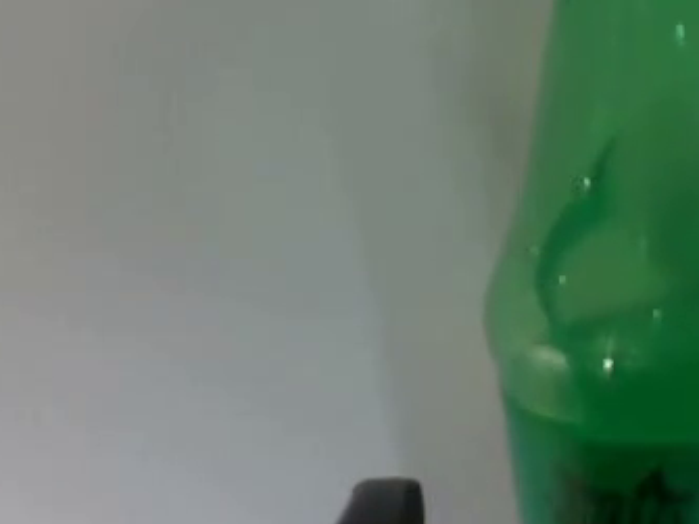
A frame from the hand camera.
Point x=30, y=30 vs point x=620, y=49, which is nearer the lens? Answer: point x=620, y=49
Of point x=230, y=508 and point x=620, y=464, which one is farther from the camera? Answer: point x=230, y=508
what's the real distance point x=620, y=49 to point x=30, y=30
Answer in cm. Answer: 7.9
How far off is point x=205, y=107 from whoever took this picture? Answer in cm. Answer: 17.0
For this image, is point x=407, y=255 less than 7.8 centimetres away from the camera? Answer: No
